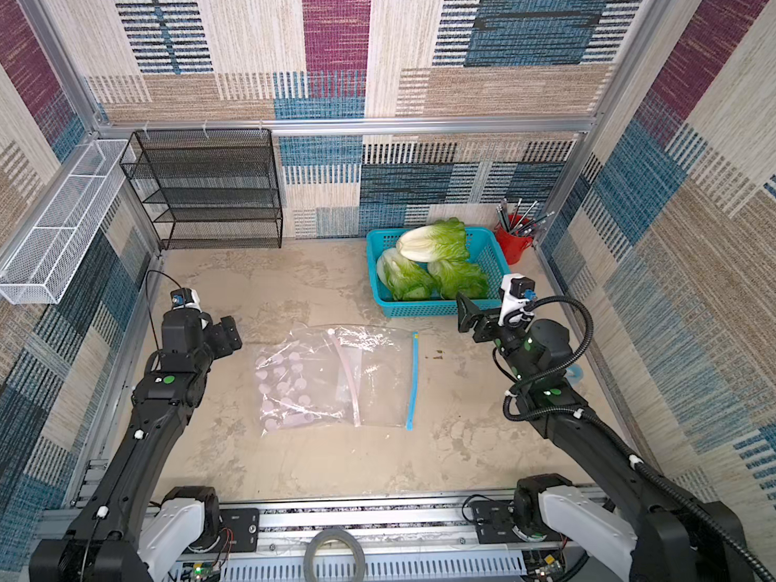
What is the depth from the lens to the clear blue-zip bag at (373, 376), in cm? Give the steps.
Edges: (371, 426), (375, 326)
True size ~ 24.5 cm
Size in the image = sqrt((375 - 371)**2 + (426 - 326)**2) = 100 px
Focal length ~ 400 px
Distance = focal length * true size / size in the image = 400 * 24.5 / 100 = 98.0 cm
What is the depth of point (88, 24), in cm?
79.0
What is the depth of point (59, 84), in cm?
84.3
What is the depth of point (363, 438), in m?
0.859
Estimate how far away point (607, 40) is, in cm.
83.5
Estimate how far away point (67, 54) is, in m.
0.827
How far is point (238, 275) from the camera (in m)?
1.155
